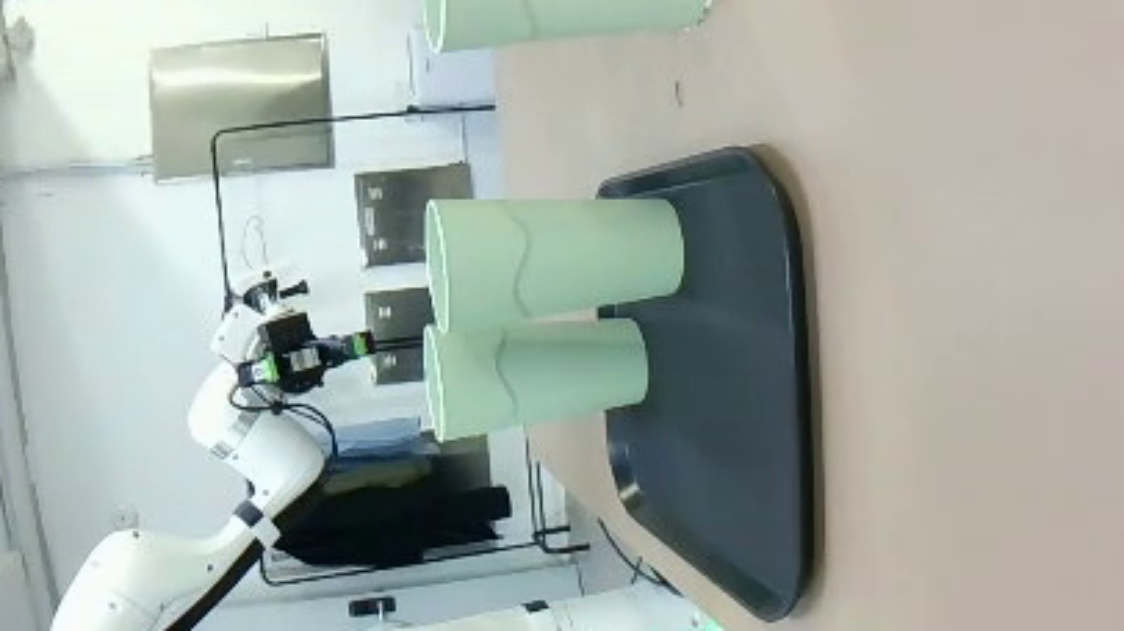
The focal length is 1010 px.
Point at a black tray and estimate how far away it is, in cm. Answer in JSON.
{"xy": [712, 458], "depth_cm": 63.6}
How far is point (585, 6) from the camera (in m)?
0.534
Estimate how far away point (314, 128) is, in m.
4.256
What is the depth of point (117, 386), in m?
4.208
